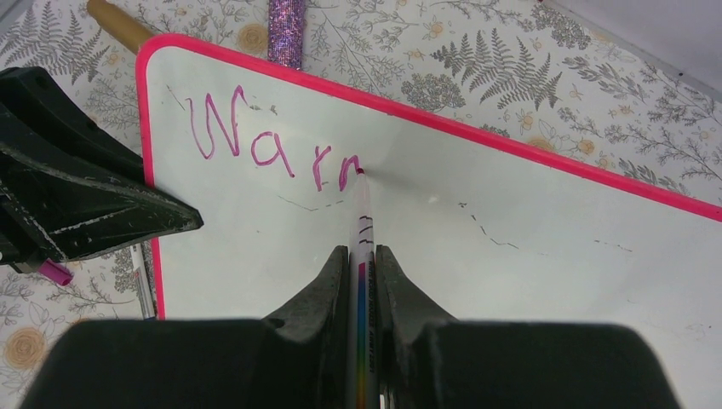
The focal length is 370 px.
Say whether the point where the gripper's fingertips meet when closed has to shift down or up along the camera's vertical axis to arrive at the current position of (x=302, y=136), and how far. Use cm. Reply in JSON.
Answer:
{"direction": "up", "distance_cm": 5.5}

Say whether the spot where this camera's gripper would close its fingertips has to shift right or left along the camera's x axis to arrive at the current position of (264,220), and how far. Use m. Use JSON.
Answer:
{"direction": "left", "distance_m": 0.060}

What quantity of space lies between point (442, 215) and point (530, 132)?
286 millimetres

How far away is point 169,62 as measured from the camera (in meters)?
0.18

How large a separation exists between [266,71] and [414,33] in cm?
32.2

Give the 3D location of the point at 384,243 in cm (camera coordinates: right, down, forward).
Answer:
(1.1, 2.0, 21.2)

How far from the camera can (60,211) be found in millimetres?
214

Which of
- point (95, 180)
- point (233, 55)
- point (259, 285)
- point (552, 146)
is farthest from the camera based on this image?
point (552, 146)

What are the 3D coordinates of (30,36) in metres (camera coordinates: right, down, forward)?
(-0.390, -0.201, 0.426)

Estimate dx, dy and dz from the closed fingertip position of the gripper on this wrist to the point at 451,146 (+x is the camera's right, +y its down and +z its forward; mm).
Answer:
(42, -47, 25)

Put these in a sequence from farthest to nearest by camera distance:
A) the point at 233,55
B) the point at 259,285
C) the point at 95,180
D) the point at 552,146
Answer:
the point at 552,146 > the point at 259,285 > the point at 95,180 > the point at 233,55

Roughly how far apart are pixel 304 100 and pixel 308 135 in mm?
18

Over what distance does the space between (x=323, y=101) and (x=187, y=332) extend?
0.16 m

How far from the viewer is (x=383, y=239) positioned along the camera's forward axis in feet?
0.69

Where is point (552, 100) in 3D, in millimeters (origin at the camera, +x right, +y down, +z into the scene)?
(221, -128, 431)

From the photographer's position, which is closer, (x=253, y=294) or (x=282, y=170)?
(x=282, y=170)

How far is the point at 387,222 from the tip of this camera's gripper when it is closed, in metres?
0.06

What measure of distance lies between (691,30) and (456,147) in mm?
445

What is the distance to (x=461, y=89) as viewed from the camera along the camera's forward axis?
430 millimetres

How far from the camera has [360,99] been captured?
0.565 ft

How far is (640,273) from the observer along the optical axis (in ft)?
0.62

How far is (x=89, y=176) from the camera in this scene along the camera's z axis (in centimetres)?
20.1

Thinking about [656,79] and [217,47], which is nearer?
[217,47]

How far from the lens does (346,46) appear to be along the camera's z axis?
0.43 metres

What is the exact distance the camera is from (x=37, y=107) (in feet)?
0.67

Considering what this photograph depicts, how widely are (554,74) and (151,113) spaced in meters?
0.43

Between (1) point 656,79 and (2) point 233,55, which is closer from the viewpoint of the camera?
(2) point 233,55
